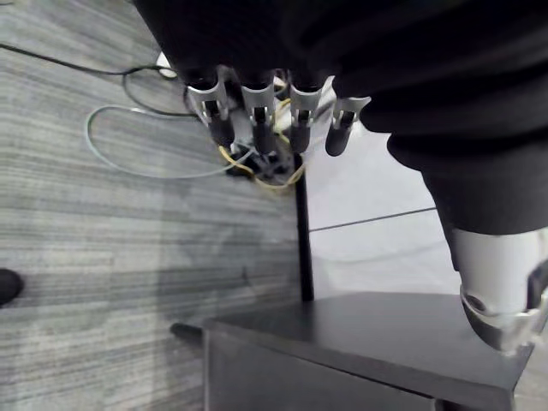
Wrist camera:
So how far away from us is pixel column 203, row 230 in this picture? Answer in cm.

70.8 centimeters

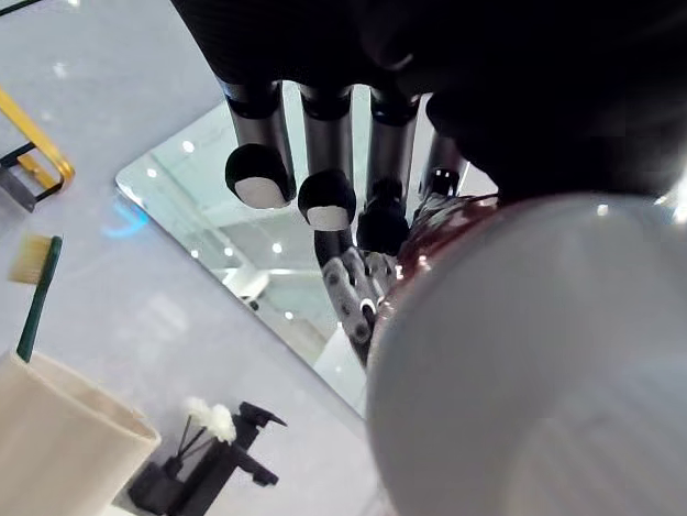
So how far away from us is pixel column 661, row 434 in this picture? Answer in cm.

4.5 centimeters

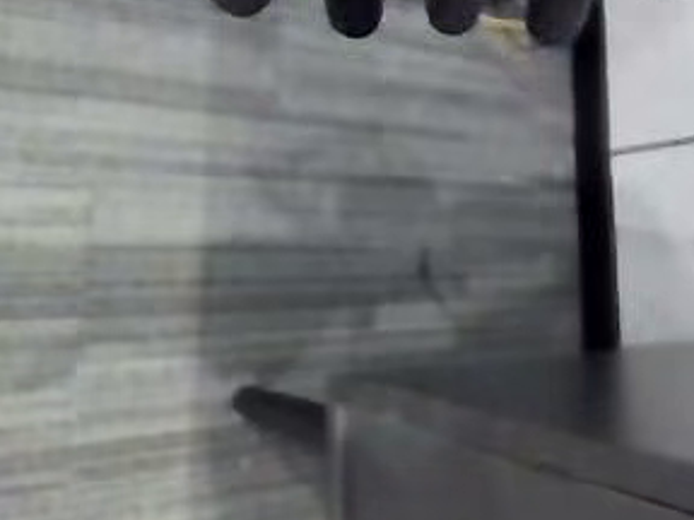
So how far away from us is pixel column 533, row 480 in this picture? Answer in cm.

28.2 centimeters

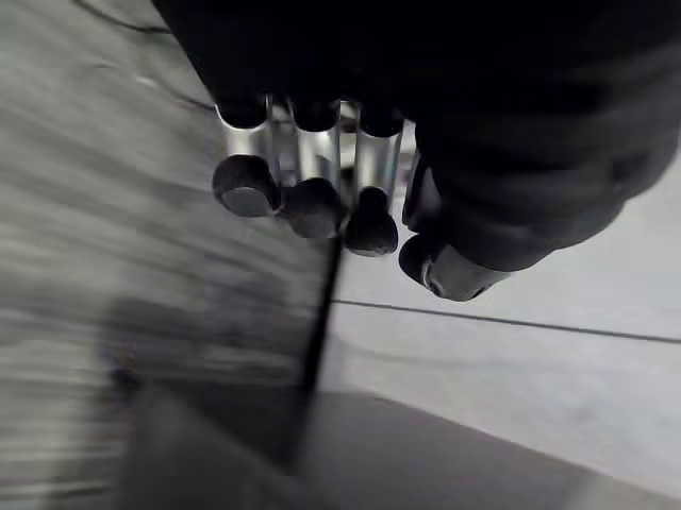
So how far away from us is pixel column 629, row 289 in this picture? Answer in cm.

48.1 centimeters

